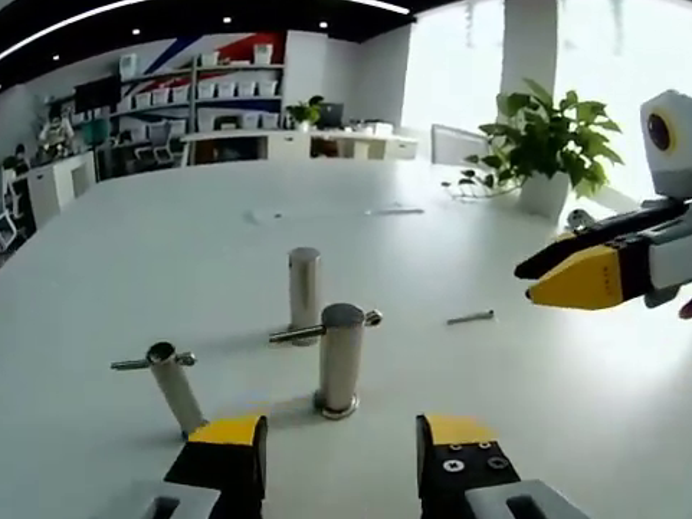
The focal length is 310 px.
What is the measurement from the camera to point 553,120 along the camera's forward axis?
602 millimetres

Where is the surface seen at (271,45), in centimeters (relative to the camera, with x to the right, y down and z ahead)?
(-122.9, -373.7, 420.7)

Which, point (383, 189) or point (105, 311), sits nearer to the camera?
point (105, 311)

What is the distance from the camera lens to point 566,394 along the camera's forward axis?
0.169 m

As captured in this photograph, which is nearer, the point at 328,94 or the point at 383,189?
the point at 383,189

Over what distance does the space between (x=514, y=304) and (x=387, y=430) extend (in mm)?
205

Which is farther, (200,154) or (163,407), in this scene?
(200,154)

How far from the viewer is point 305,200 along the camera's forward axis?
52.8 cm

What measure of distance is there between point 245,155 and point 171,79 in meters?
2.074

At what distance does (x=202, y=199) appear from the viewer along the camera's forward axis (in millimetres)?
514

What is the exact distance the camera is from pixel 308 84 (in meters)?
4.793

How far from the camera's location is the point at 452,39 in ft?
9.734

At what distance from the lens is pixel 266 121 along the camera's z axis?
4.665 meters

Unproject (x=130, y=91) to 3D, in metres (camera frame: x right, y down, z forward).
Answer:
(-3.682, -3.056, 3.724)

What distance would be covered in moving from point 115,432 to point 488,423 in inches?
8.74

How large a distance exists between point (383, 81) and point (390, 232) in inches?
197.80

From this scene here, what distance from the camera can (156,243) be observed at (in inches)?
13.19

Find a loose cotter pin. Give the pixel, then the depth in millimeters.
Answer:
(471, 315), 252 millimeters
